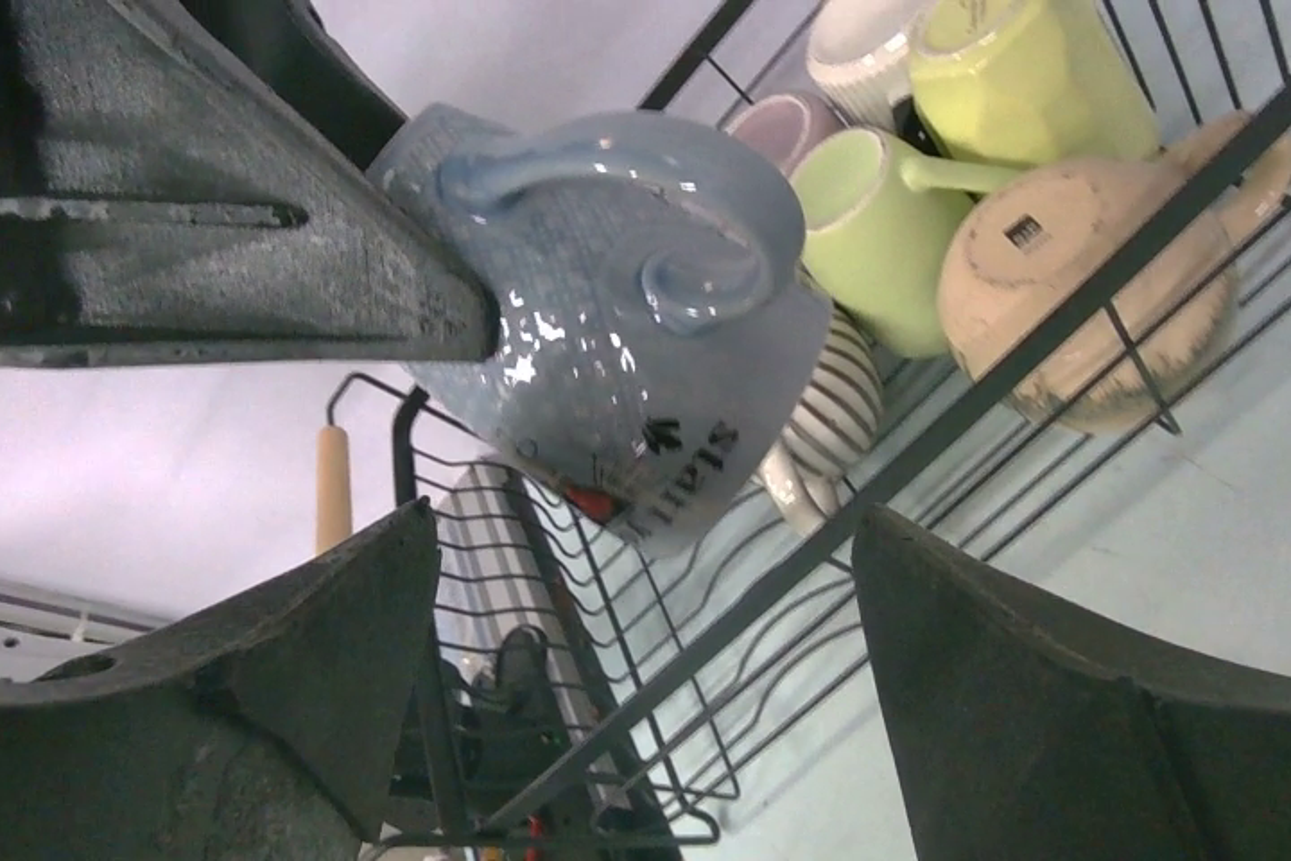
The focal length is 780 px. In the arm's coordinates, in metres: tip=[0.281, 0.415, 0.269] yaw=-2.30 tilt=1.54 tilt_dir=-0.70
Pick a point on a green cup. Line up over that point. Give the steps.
Green cup: at (884, 205)
Going straight down, the gripper lands at: (643, 518)
Gap right in the image ≈ 0.020 m
Gap up in the image ≈ 0.201 m
Image right, in the arm's axes = (cos(yaw), sin(yaw)) = (cos(-2.30), sin(-2.30)) = (-0.666, -0.746)
Image up, in the arm's axes = (-sin(yaw), cos(yaw)) = (0.746, -0.666)
Move = gap right · image right + gap up · image up = 0.020 · (-0.666, -0.746) + 0.201 · (0.746, -0.666) = (0.137, -0.149) m
Goal = tip + move = (0.281, 0.415) + (0.137, -0.149) = (0.418, 0.266) m
Length of the move = √(0.137² + (-0.149)²) = 0.202 m
Already lined up (within 0.02 m)? 0.202 ≥ 0.02, so no
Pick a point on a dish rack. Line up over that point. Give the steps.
Dish rack: at (990, 474)
Going straight down, the gripper lands at: (643, 518)
Gap right in the image ≈ -0.004 m
Gap up in the image ≈ 0.129 m
Image right, in the arm's axes = (cos(yaw), sin(yaw)) = (cos(-2.30), sin(-2.30)) = (-0.666, -0.746)
Image up, in the arm's axes = (-sin(yaw), cos(yaw)) = (0.746, -0.666)
Move = gap right · image right + gap up · image up = -0.004 · (-0.666, -0.746) + 0.129 · (0.746, -0.666) = (0.099, -0.083) m
Goal = tip + move = (0.281, 0.415) + (0.099, -0.083) = (0.380, 0.332) m
Length of the move = √(0.099² + (-0.083)²) = 0.129 m
Already lined up (within 0.02 m)? 0.129 ≥ 0.02, so no
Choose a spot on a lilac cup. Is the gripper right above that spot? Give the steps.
Lilac cup: at (789, 121)
Going straight down, the gripper lands at: (643, 518)
Gap right in the image ≈ -0.015 m (measured in the arm's xy plane; from this camera angle, the point appears right of the landing spot)
Gap up in the image ≈ 0.307 m
Image right, in the arm's axes = (cos(yaw), sin(yaw)) = (cos(-2.30), sin(-2.30)) = (-0.666, -0.746)
Image up, in the arm's axes = (-sin(yaw), cos(yaw)) = (0.746, -0.666)
Move = gap right · image right + gap up · image up = -0.015 · (-0.666, -0.746) + 0.307 · (0.746, -0.666) = (0.239, -0.193) m
Goal = tip + move = (0.281, 0.415) + (0.239, -0.193) = (0.520, 0.222) m
Length of the move = √(0.239² + (-0.193)²) = 0.307 m
Lined up (within 0.02 m)? 0.307 ≥ 0.02, so no
